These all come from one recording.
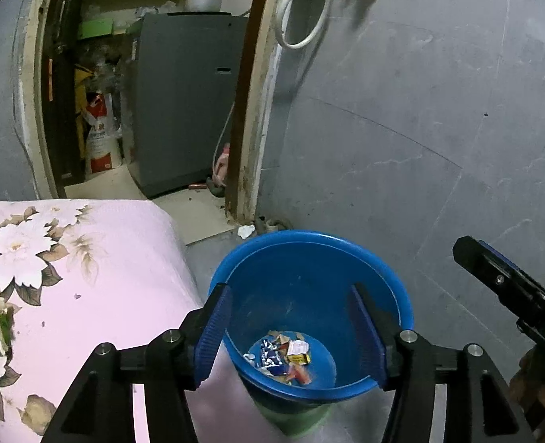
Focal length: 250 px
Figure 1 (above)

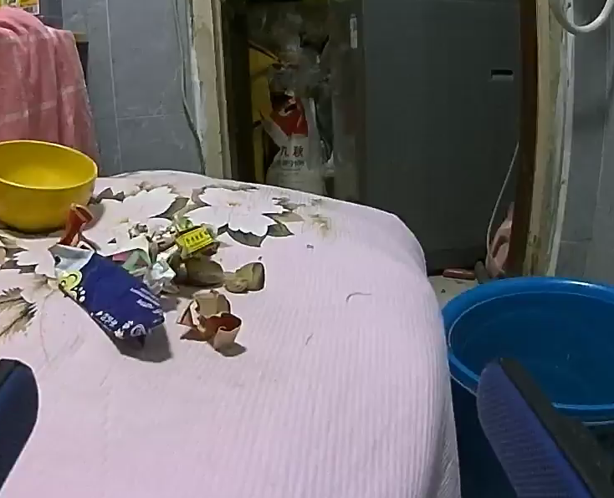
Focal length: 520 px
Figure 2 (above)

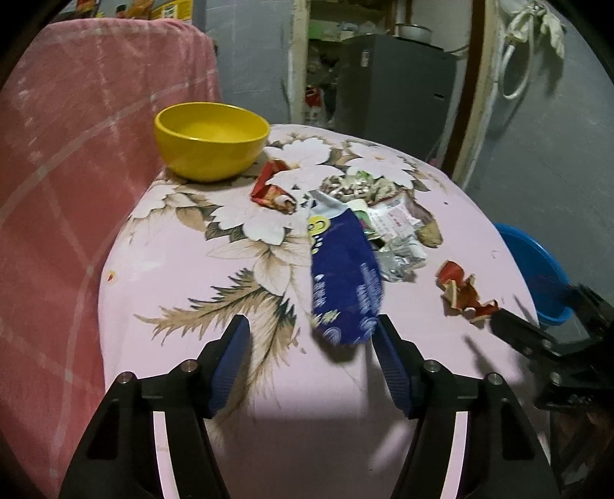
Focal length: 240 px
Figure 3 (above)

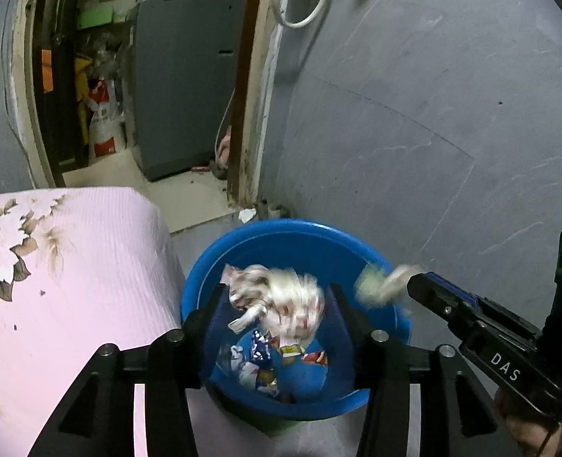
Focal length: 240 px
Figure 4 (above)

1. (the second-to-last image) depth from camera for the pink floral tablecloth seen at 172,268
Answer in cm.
About 15.2 cm
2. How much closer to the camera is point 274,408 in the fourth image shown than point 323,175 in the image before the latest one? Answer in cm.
11.0 cm
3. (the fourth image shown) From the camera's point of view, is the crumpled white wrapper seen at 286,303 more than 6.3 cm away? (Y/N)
Y
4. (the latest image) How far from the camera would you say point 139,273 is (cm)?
About 18.2 cm
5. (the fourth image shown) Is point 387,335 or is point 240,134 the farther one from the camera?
Point 240,134
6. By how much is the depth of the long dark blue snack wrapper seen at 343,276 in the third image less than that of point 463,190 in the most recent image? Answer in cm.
28.2 cm
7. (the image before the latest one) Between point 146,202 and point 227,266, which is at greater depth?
Point 146,202
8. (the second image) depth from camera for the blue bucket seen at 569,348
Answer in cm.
About 56.9 cm
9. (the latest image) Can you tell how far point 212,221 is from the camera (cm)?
About 93.3 cm
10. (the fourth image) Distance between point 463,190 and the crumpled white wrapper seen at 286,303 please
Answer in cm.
About 51.1 cm
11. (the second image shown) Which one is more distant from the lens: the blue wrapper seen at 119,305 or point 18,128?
Point 18,128
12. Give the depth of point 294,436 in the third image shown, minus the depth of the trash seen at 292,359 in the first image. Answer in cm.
-35.7 cm
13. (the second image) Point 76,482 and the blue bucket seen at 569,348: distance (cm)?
About 56.1 cm
